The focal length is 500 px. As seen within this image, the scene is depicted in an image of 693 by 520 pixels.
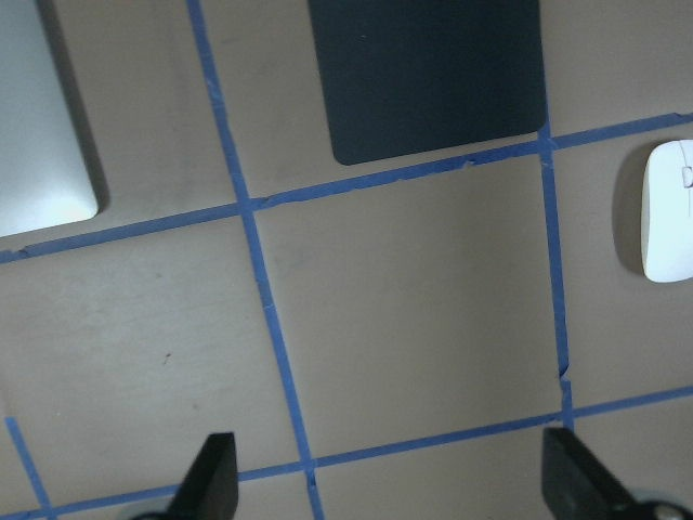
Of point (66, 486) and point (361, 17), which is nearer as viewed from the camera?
point (361, 17)

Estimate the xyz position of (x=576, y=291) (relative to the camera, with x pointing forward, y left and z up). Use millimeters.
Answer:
(422, -191, -27)

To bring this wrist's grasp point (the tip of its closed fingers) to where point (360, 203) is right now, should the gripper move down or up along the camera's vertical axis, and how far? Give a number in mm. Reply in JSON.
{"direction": "up", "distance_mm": 103}

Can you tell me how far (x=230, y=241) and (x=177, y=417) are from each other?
16.9 centimetres

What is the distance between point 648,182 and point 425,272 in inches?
7.14

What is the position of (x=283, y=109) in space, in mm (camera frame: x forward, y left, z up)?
(377, 49, 112)

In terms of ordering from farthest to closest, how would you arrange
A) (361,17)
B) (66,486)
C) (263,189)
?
1. (66,486)
2. (263,189)
3. (361,17)

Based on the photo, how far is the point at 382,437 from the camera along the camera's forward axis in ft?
1.487

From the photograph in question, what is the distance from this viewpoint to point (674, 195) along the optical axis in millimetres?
379

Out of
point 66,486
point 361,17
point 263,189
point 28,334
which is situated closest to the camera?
point 361,17

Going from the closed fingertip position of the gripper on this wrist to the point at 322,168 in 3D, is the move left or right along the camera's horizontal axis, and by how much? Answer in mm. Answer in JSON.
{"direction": "left", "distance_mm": 32}

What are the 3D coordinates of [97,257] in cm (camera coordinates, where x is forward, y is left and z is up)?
(40.3, 20.1, 0.2)

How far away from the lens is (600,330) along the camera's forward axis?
0.432 metres

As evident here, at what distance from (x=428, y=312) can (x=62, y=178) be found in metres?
0.306

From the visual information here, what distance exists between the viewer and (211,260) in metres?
0.406

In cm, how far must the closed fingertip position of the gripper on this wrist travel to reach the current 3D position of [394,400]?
29.3

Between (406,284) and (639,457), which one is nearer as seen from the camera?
(406,284)

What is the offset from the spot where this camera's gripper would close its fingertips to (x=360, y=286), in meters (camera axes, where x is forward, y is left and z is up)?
(0.256, 0.002, 0.036)

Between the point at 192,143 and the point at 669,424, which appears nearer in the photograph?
the point at 192,143

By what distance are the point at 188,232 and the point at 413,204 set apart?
179mm

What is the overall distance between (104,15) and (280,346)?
0.282 metres

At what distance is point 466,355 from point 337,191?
18.0cm

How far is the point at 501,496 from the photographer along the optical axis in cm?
47.4

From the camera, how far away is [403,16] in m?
0.361

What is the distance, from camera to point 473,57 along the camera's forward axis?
0.370 m

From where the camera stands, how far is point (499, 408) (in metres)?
0.450

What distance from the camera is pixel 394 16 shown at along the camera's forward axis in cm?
36.1
